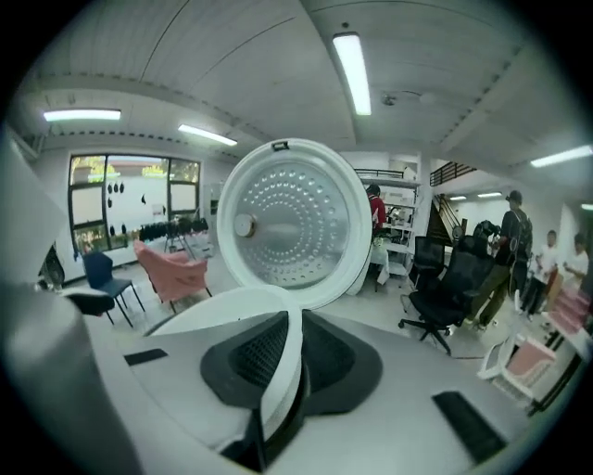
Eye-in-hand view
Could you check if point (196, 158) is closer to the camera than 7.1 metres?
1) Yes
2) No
1) Yes

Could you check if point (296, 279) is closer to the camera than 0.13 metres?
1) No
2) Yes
1) No

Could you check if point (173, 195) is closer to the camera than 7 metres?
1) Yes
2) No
1) Yes

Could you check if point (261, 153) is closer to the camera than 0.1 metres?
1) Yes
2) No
2) No

